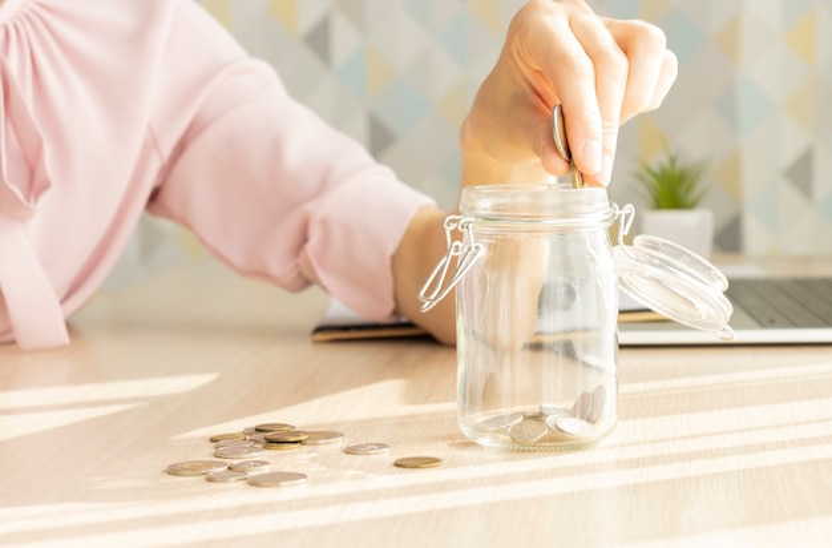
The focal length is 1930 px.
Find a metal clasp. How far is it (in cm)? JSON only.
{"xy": [444, 264], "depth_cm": 89.1}
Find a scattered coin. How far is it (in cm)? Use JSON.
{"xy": [196, 467], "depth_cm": 82.8}
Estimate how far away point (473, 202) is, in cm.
87.1
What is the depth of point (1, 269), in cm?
120.6
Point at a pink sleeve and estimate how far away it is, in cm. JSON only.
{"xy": [286, 192], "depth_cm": 130.0}
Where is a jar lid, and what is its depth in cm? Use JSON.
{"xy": [675, 283], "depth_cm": 87.7}
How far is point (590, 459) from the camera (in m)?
0.843
